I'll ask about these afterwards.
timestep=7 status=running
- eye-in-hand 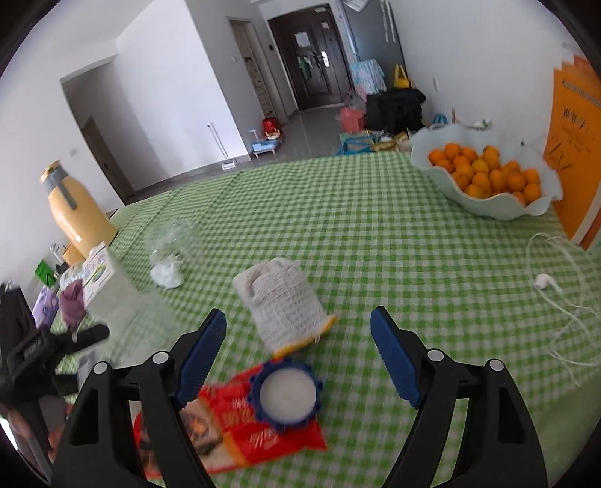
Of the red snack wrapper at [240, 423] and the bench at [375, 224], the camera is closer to the red snack wrapper.
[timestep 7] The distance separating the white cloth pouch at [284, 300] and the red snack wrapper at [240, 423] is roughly 10.0 cm.
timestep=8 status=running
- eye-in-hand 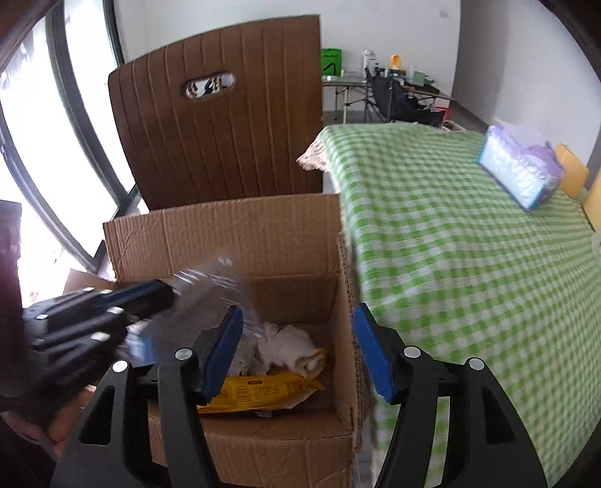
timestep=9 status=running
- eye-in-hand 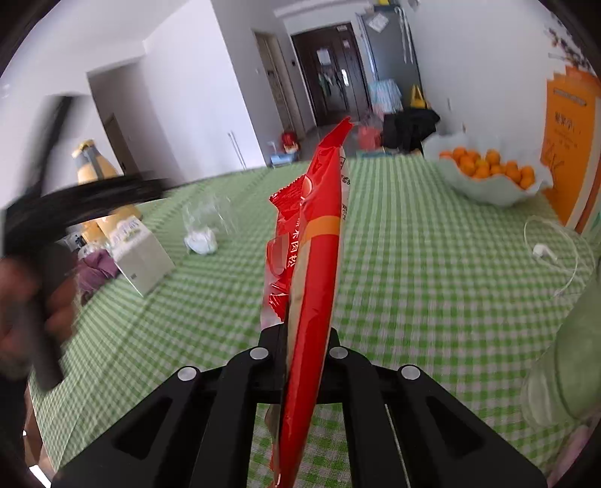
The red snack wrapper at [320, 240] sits 7.4 cm from the camera.
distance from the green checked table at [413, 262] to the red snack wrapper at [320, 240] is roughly 17.8 cm
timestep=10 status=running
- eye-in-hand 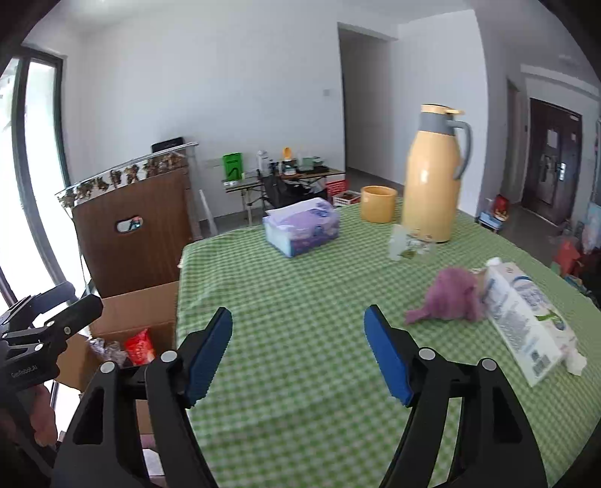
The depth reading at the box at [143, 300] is 40.7 cm.
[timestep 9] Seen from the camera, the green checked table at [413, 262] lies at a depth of 21.4 cm.
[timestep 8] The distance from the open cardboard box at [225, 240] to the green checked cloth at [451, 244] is 20.4 cm.
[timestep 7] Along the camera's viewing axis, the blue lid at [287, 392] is 13.5 cm out.
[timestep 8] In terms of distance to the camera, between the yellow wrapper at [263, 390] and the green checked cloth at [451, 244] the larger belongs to the yellow wrapper.
